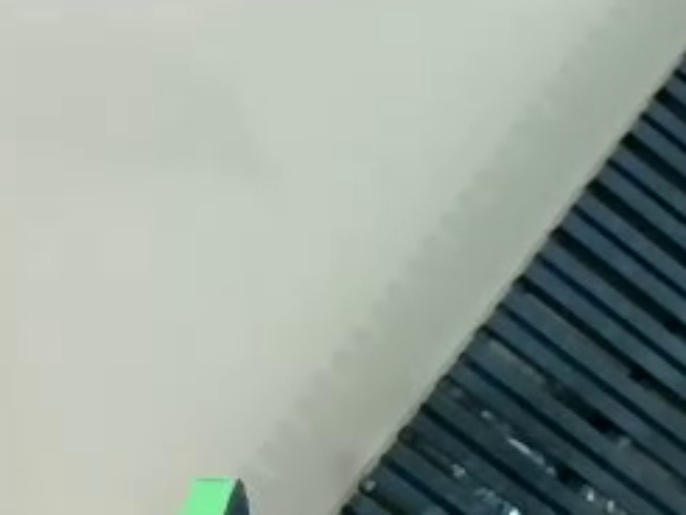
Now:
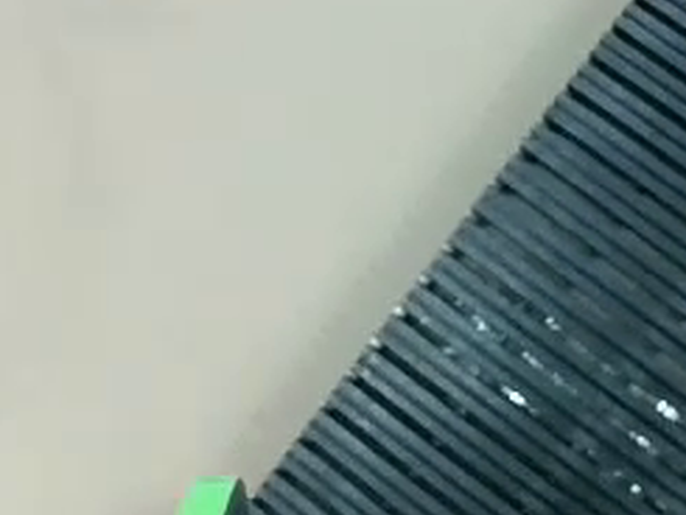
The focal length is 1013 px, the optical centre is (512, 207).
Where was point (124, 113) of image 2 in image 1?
out of view
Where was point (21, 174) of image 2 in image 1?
out of view
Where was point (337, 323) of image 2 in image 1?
[284, 442]
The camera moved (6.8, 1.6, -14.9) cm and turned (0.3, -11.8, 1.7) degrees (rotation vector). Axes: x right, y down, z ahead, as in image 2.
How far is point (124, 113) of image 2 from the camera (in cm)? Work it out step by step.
Same point in image 1: out of view, so can't triangulate
Estimated depth: about 43.1 cm
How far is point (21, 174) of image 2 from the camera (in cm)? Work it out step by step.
Same point in image 1: out of view, so can't triangulate
Estimated depth: about 43.0 cm
